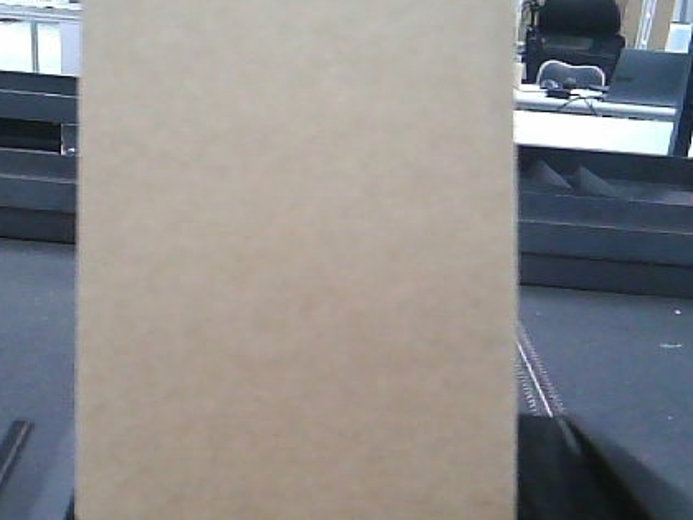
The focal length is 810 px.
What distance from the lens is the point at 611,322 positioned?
0.925 meters

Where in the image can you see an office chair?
[578,27]

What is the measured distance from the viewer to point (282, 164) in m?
0.089

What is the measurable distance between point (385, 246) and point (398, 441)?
0.022 m

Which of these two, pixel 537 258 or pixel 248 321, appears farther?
pixel 537 258

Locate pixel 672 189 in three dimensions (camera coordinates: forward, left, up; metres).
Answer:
(1.876, -0.717, 0.158)

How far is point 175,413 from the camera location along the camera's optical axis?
0.090 meters

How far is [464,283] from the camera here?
0.092m

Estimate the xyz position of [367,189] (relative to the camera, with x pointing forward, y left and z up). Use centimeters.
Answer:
(9.0, -0.2, 0.8)

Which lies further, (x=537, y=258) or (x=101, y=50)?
(x=537, y=258)

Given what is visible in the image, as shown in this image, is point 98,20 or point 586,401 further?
point 586,401

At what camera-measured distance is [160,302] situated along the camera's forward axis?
0.089 metres

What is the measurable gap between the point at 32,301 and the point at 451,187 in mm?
807

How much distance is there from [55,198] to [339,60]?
38.16 inches

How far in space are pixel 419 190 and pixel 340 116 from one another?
1.2cm

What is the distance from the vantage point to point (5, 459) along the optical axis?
0.094 metres

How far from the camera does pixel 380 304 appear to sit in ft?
0.298

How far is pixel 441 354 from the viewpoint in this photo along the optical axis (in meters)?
0.092
